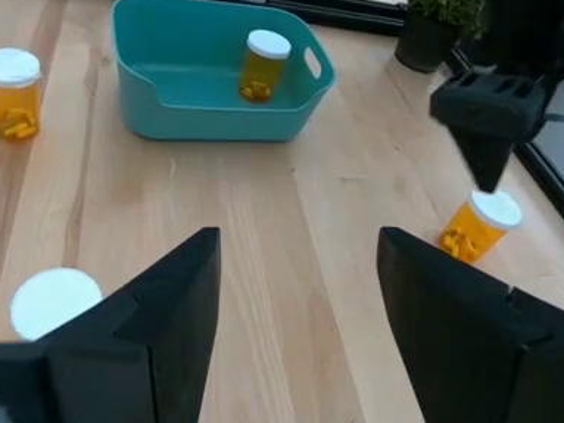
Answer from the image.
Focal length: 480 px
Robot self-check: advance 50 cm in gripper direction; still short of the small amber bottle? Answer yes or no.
no
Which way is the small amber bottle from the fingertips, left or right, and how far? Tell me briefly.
About 17.4 cm to the right.
